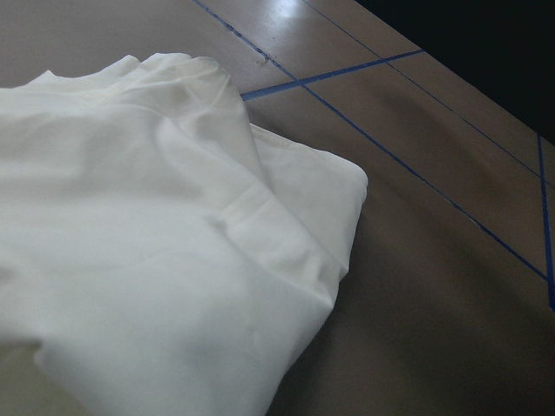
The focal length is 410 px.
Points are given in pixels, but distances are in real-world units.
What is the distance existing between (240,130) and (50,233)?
160 mm

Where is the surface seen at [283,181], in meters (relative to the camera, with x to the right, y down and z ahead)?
(0.005, -0.022, 0.332)

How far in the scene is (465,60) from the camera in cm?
113.6

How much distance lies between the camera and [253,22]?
638 millimetres

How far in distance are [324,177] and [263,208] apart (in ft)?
0.301

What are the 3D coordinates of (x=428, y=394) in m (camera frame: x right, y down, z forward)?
(0.097, 0.120, 0.259)

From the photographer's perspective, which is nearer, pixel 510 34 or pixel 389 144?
pixel 389 144

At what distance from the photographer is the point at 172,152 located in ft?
0.891

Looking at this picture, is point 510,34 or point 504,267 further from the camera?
point 510,34

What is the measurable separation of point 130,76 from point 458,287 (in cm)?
34.0

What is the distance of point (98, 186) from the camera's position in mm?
235

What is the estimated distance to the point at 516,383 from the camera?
0.308 meters

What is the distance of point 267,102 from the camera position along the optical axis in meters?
0.457

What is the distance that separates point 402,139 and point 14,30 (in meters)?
0.463

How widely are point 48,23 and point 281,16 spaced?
0.462m

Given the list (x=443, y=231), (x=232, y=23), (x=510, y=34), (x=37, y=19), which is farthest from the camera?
(x=510, y=34)

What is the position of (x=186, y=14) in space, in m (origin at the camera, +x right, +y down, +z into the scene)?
(-0.120, -0.254, 0.532)

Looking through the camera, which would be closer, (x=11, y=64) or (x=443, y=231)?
(x=11, y=64)

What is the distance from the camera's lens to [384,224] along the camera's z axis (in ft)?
1.268

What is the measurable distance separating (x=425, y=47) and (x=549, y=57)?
1.028 ft

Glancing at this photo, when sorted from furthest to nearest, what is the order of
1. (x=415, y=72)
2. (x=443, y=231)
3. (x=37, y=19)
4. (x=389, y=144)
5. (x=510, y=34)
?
1. (x=510, y=34)
2. (x=415, y=72)
3. (x=389, y=144)
4. (x=443, y=231)
5. (x=37, y=19)

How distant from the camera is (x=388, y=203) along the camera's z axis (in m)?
0.419

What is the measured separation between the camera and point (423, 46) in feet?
3.873
